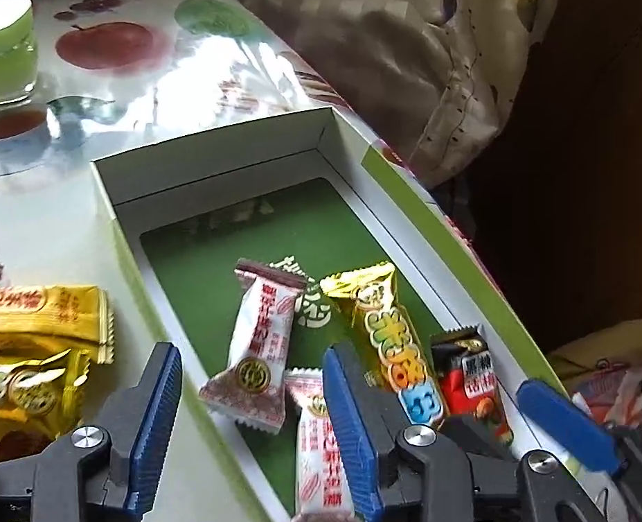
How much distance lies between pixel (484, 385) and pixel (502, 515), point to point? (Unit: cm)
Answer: 12.7
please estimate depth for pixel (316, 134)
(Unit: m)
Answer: 0.259
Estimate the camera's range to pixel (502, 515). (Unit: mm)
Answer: 70
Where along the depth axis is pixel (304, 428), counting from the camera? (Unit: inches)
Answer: 6.1
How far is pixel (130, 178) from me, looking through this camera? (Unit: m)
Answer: 0.192
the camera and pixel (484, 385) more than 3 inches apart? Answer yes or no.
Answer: Yes
